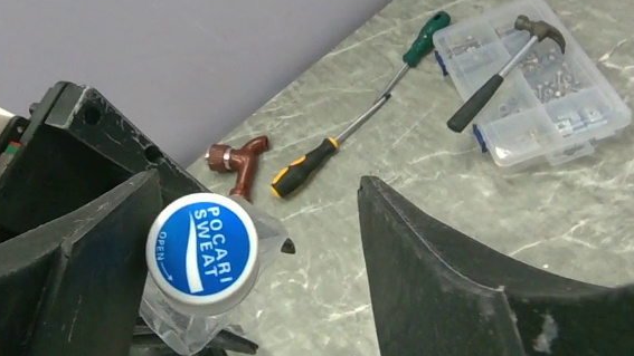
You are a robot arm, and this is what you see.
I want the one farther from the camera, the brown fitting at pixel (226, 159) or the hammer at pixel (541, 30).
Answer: the brown fitting
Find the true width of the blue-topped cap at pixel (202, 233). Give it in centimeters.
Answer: around 2.8 centimetres
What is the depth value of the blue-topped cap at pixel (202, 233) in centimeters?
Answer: around 12.5 centimetres
